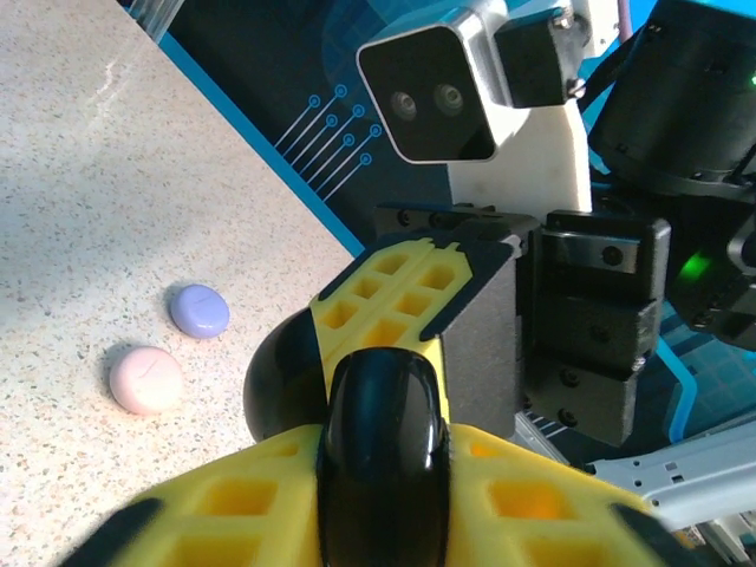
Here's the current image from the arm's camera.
Q1. Turning the photo upside down by flipping it top to bottom, on which side would the purple case located at column 200, row 312 appear, right or left?
Options: left | right
A1. left

Q2. Sliding the camera sideways to centre the purple case located at column 200, row 312, which way should it move, right or left?
Options: left | right
A2. left

Q3. After a vertical flip (top swapped with bottom), which half of the image would the part of the pink case located at column 145, row 378 be in, right or left?
Options: left | right
A3. left

